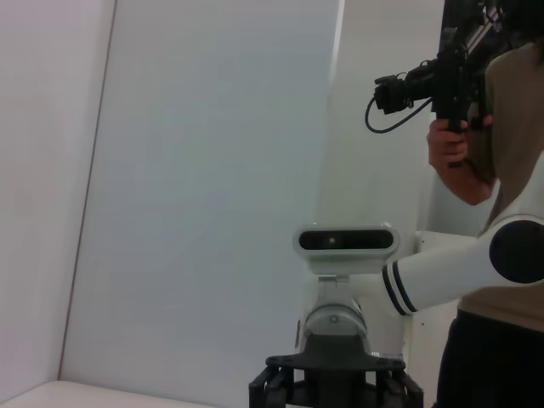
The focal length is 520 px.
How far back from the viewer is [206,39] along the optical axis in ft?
2.626

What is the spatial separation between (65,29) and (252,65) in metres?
0.265

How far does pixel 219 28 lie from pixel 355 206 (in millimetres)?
710

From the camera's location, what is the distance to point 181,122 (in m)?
0.800

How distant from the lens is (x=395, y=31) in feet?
4.635

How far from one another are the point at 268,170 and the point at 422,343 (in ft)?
2.946

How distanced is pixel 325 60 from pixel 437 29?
0.768 metres

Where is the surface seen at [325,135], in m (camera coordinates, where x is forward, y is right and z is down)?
(0.780, 0.089, -0.107)

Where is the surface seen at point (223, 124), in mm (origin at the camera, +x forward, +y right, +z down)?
(793, -65, -126)

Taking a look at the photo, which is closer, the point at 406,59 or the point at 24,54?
the point at 24,54

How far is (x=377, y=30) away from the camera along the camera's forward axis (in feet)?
4.647

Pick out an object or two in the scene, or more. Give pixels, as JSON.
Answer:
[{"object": "person", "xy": [493, 169]}]

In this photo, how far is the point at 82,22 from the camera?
741 mm

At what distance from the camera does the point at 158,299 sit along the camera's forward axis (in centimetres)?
79.7

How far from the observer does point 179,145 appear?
79.9 centimetres

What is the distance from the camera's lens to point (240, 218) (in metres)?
0.786

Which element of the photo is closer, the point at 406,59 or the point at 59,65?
the point at 59,65
